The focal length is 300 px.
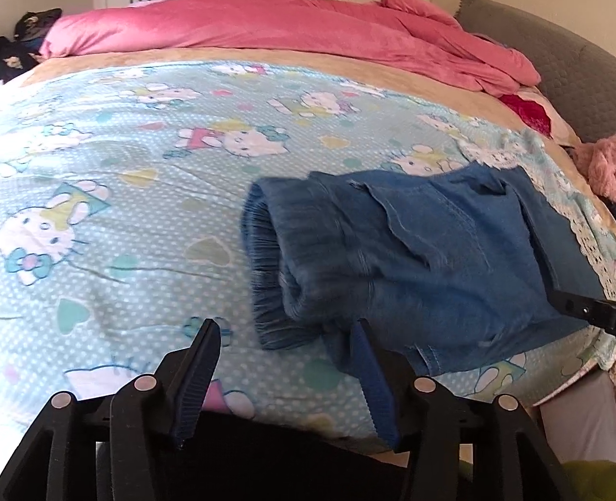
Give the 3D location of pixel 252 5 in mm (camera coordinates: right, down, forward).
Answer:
(-140, -702, 629)

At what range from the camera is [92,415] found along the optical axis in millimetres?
57

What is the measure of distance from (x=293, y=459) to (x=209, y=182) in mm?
215

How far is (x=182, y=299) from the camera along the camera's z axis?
0.548 feet

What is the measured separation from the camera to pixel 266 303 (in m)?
0.156

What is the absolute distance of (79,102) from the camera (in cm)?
31.8

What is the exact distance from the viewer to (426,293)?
163mm

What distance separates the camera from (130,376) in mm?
135

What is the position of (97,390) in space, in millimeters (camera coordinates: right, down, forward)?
(-119, 81, 125)

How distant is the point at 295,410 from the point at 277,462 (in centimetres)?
3.3

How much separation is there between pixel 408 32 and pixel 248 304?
1257mm

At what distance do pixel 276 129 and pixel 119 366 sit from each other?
29.2 cm

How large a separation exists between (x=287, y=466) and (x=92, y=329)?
138 mm

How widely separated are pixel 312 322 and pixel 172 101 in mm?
362

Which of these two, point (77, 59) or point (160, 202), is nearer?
point (160, 202)

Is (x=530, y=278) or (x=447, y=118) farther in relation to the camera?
(x=447, y=118)

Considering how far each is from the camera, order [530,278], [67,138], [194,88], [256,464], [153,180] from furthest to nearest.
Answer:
[194,88] > [67,138] > [153,180] > [530,278] > [256,464]

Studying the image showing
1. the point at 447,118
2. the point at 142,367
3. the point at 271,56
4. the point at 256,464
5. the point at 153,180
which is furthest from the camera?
the point at 271,56

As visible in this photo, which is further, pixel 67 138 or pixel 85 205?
pixel 67 138

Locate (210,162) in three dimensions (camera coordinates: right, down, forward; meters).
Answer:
(-0.091, -0.084, 0.263)

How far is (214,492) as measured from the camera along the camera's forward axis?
4.00 inches

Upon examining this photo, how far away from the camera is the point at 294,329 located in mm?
153

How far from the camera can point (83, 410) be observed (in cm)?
5.7
